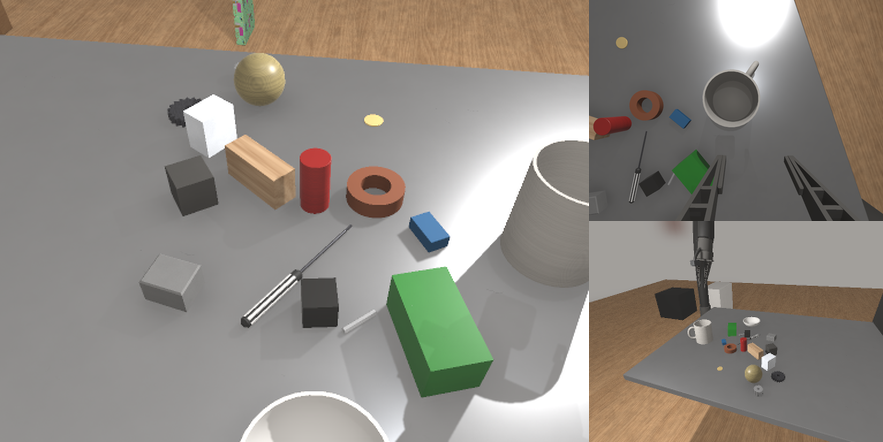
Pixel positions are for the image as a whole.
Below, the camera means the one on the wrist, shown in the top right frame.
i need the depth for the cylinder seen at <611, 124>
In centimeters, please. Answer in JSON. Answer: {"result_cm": 31.8}
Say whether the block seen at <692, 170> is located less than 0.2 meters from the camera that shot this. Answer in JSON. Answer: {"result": false}
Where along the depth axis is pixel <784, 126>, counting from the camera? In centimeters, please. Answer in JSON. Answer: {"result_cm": 37.7}
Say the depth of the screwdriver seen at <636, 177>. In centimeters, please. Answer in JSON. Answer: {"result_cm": 36.8}
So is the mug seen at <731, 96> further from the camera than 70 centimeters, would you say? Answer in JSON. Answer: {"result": false}
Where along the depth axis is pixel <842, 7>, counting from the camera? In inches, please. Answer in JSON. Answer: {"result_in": 42.8}
